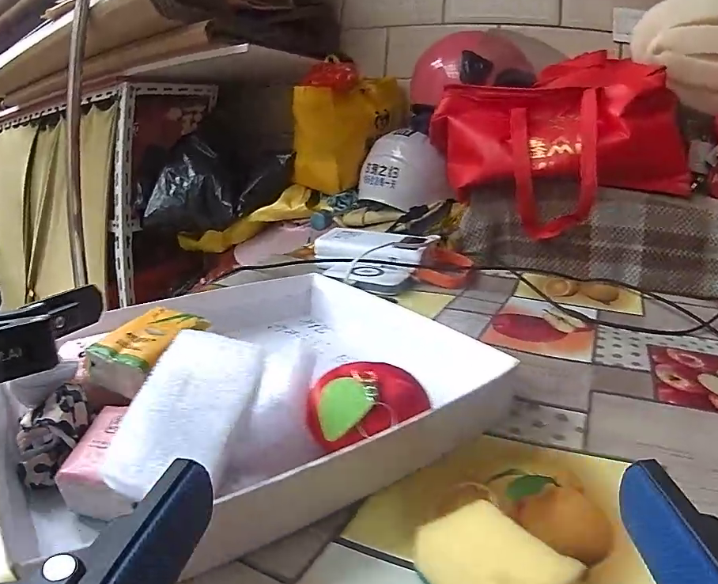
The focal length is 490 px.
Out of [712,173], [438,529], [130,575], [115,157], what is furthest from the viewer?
[115,157]

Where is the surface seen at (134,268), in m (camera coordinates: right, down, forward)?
(-0.541, -0.061, 1.083)

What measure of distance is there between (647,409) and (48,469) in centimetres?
39.1

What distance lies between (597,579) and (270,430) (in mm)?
173

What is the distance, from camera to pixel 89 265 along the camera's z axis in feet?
3.461

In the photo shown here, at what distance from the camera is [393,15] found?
42.09 inches

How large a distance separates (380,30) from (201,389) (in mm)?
1131

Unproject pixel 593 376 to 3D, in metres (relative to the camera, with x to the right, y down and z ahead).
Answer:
(0.188, 0.067, 0.356)

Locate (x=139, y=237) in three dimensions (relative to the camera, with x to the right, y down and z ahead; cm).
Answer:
(-52.7, -13.3, 108.1)

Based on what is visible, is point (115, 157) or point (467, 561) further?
point (115, 157)

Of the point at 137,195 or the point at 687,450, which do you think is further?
the point at 137,195

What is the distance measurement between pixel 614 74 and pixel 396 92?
20.57 inches

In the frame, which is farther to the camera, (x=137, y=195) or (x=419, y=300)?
(x=137, y=195)

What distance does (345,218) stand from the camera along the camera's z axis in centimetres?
93.1

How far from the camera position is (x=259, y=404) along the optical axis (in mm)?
240

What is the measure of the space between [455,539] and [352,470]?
0.063 meters

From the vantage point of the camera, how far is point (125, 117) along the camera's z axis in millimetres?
962

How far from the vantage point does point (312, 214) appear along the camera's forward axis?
89.8 cm

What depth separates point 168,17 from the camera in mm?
704

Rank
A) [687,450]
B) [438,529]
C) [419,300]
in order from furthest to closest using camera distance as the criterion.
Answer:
[419,300] > [687,450] > [438,529]

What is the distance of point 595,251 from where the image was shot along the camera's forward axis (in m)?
0.675

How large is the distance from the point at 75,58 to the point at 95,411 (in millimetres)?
785

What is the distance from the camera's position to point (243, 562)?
192 millimetres
